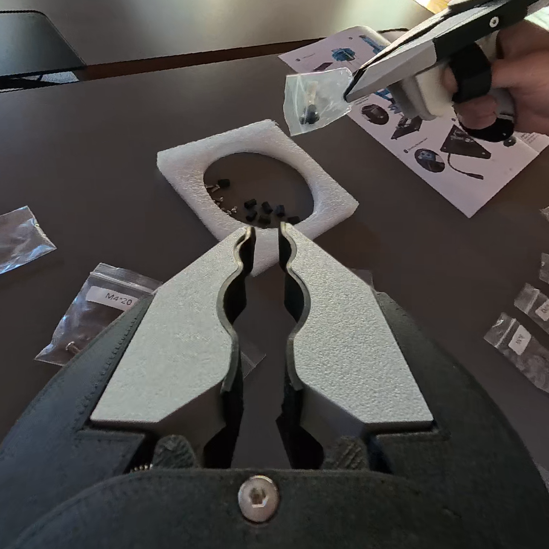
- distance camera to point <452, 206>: 0.337 meters
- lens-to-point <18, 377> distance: 0.164 meters
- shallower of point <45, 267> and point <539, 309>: point <45, 267>
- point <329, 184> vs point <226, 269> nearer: point <226, 269>
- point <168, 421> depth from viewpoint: 0.066 meters
